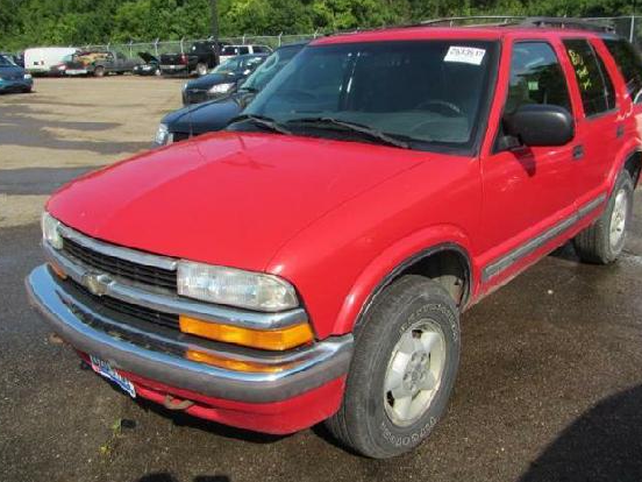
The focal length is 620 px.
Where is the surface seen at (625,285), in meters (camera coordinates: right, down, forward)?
(2.36, 0.35, 4.84)

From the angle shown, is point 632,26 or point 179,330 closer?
point 179,330

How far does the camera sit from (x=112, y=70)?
4041 centimetres

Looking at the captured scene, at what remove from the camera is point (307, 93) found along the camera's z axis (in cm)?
384

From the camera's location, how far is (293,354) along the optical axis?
2332 mm

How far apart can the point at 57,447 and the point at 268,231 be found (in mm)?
1632

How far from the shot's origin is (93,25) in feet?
183

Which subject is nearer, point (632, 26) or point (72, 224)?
point (72, 224)

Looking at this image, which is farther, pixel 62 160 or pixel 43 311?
pixel 62 160

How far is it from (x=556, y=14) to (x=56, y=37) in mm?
43373

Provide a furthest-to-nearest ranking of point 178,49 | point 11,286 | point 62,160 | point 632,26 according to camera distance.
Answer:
point 178,49
point 632,26
point 62,160
point 11,286

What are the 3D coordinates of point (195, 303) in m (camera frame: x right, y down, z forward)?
(-0.48, 0.24, 2.38)

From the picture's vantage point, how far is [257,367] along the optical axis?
231 centimetres

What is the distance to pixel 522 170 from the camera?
3409mm

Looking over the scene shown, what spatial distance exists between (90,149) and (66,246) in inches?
383

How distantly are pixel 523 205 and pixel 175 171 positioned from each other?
1.93 metres

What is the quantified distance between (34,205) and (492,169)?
632 cm

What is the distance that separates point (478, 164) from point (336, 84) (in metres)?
1.10

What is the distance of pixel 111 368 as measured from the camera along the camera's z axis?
2.73m

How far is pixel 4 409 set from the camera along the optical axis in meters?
3.39

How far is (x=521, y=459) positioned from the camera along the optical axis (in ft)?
9.43

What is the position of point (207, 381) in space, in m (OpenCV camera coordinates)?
(-0.42, 0.52, 2.34)

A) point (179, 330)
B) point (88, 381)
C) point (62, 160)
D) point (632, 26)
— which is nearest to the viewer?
point (179, 330)
